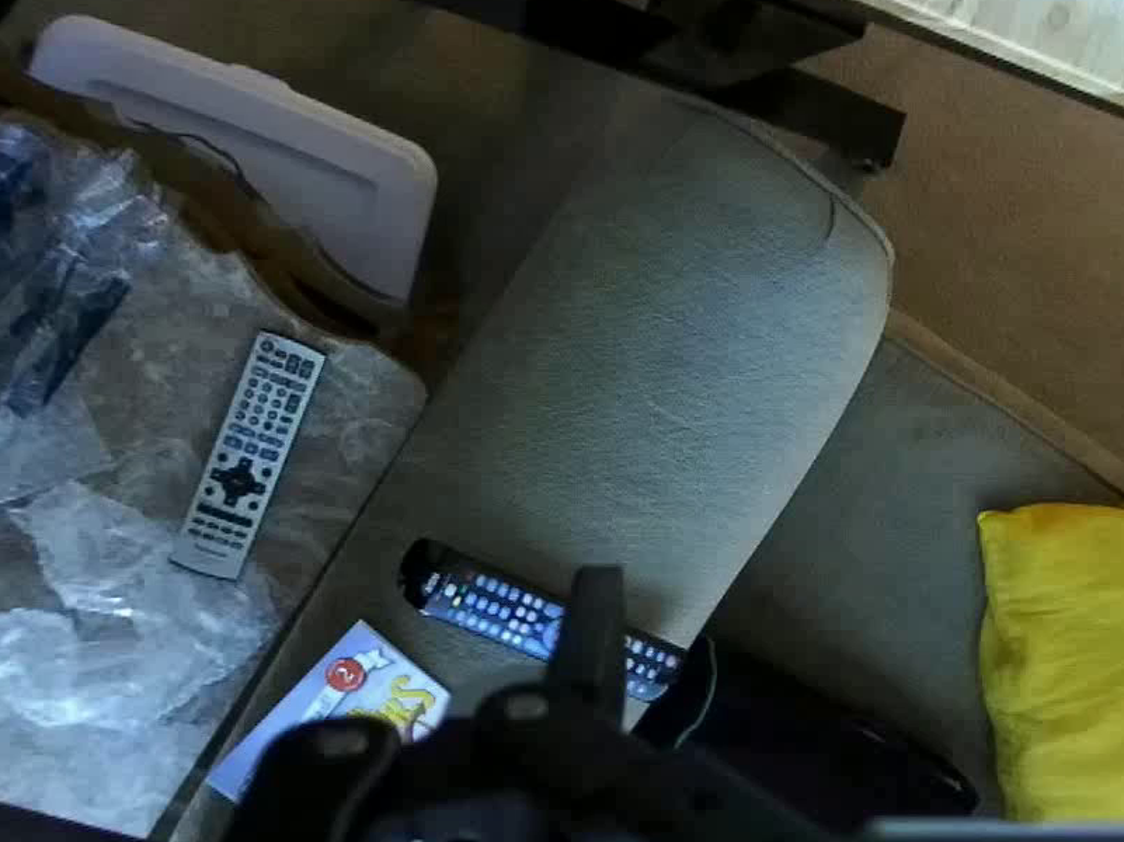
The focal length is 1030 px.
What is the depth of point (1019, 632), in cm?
106.9
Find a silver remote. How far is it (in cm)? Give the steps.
Position in the image: (250, 455)
Edges: (199, 574), (293, 340)
Span in the image = sqrt((293 - 199)^2 + (574 - 340)^2) = 252 px
Real span ≈ 19.4 cm
Depth = focal length * real span / span in the image = 1030 * 19.4 / 252 = 79.3 cm
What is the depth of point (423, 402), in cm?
82.1
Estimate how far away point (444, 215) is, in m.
1.288
